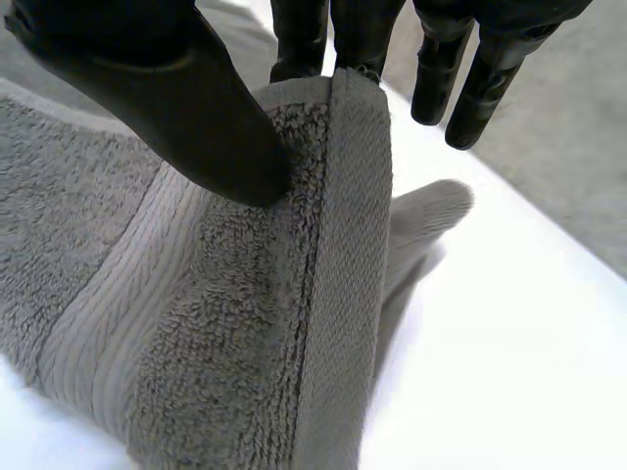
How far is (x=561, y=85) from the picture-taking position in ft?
1.78

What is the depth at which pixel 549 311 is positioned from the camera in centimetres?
43.4

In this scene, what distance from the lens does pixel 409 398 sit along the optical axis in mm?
306

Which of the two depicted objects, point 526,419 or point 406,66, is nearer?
point 526,419

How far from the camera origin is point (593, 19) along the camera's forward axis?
50.5 centimetres

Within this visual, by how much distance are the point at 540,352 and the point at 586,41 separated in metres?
0.42

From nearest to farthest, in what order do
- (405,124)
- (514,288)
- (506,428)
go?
(506,428), (514,288), (405,124)

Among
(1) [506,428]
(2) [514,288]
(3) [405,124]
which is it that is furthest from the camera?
(3) [405,124]

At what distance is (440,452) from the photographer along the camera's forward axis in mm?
284

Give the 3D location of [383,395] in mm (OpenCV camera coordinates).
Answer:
(57, 127, 300)

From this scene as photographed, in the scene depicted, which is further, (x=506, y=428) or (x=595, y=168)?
(x=595, y=168)

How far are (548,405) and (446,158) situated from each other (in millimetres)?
362

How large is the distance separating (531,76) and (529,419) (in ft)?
1.56

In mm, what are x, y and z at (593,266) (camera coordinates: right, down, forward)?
(399, 49, 538)

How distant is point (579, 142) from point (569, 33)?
0.15 meters

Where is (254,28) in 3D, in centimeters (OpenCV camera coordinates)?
(-8.5, -31.0, 58.6)

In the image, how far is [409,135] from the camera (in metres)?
0.59

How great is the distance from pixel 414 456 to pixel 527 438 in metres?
0.11

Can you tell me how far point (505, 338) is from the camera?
15.06 inches

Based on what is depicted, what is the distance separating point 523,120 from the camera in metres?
0.58

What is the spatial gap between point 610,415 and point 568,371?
0.156ft

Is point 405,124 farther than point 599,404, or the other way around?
point 405,124

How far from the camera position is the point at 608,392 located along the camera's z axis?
383mm
